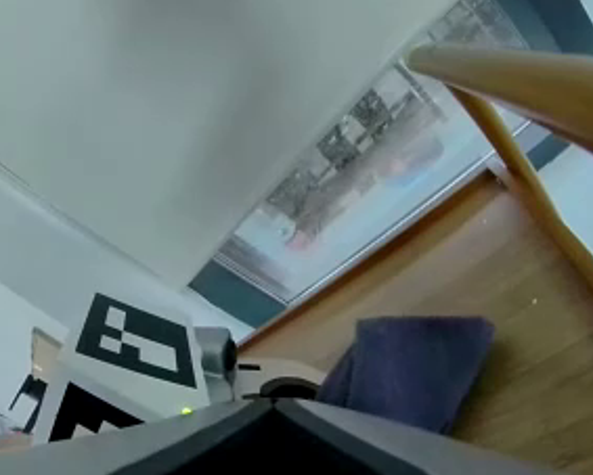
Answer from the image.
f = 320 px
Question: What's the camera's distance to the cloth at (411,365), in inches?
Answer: 6.8 inches

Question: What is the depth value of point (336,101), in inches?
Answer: 17.1 inches

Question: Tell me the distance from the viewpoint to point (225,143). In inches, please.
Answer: 19.6 inches

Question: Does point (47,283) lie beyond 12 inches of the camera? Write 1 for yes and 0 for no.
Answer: 1

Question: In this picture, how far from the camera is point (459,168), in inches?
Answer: 26.3 inches

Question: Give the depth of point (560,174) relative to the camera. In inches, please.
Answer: 19.2 inches

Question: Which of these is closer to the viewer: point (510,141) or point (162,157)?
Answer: point (510,141)

